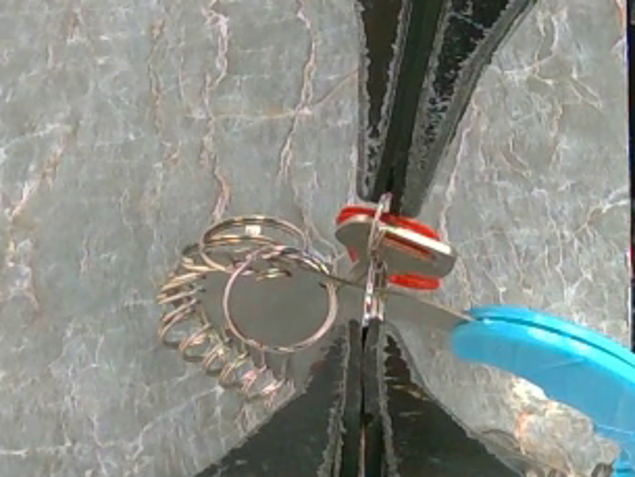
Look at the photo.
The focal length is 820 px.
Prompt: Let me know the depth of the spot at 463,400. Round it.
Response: 30cm.

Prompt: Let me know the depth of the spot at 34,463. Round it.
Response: 31cm.

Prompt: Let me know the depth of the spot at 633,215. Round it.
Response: 32cm.

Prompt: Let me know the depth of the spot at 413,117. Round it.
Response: 13cm.

